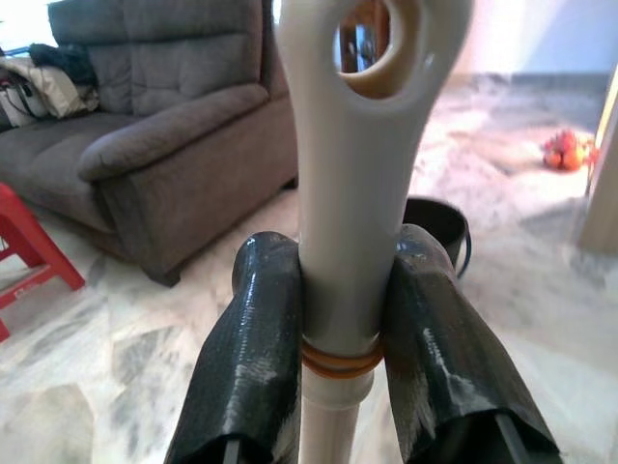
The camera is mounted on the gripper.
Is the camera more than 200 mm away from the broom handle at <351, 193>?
No.
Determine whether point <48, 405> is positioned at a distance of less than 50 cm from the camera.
No.
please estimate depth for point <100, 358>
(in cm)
Roughly 116.5 cm.
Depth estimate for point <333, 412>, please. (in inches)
Roughly 4.3 in.
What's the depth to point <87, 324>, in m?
Roughly 1.299 m.
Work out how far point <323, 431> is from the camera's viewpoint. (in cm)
Roughly 11.6 cm.
